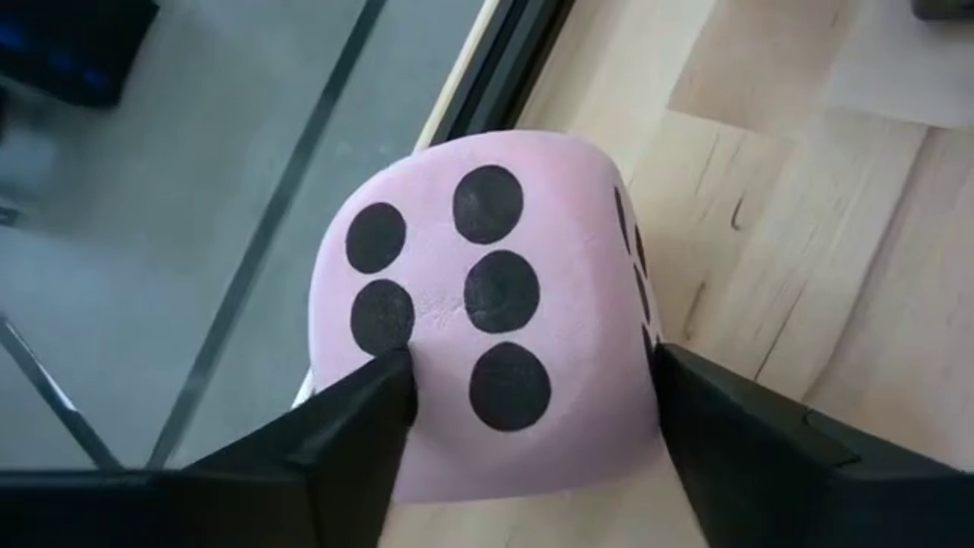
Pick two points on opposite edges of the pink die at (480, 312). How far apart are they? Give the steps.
True size ≈ 7.5 cm
Opposite edges: (457, 141), (505, 495)
Size in the image = sqrt((505 - 457)^2 + (495 - 141)^2) = 357 px
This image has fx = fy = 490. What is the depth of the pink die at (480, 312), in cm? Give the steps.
Depth = focal length * true size / size in the image = 490 * 7.5 / 357 = 10.3 cm
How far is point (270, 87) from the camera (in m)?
1.50
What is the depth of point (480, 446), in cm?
9.8
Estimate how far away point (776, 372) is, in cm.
13.3
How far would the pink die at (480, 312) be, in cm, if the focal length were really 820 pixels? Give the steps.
Depth = focal length * true size / size in the image = 820 * 7.5 / 357 = 17.2 cm
